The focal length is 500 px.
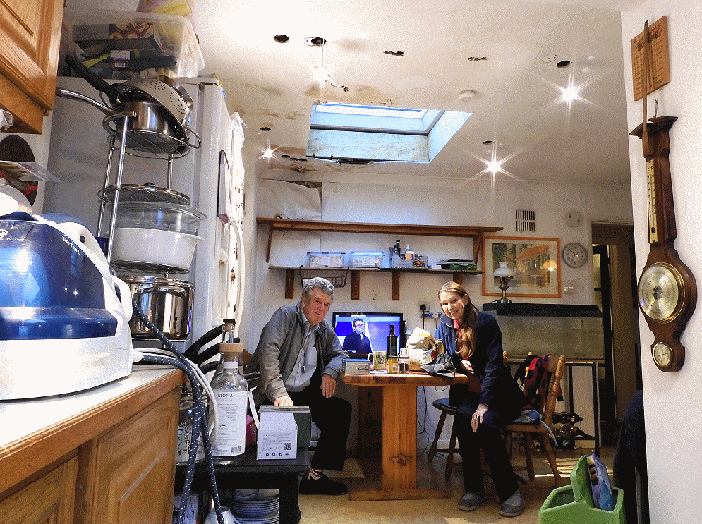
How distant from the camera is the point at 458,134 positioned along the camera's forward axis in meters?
3.85

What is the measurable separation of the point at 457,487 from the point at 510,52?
2.79 m

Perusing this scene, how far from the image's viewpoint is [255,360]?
3297mm

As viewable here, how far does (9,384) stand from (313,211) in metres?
4.30

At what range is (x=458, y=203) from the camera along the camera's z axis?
5.12m

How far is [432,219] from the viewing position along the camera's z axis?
199 inches

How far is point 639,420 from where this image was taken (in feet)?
6.80

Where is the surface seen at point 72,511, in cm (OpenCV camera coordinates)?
(-35, 32, 63)

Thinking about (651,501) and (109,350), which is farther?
(651,501)

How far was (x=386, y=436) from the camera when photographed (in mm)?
3170

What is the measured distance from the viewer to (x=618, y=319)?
21.1ft

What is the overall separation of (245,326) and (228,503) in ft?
7.78

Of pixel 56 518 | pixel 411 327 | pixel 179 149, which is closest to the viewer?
pixel 56 518

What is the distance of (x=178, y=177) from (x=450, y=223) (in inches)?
144

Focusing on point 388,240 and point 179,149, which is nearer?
point 179,149

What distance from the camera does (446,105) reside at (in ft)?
10.9

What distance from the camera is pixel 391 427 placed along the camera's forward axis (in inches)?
125

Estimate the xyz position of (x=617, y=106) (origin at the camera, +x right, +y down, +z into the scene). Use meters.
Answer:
(1.79, -1.05, 3.33)

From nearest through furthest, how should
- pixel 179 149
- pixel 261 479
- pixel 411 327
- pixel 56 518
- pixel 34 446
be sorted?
pixel 34 446 < pixel 56 518 < pixel 261 479 < pixel 179 149 < pixel 411 327

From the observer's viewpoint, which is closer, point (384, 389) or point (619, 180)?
point (384, 389)

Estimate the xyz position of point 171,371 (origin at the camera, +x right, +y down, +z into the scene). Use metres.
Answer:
(-0.42, 0.26, 1.16)

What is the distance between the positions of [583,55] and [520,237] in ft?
8.59

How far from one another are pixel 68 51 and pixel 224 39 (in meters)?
0.91
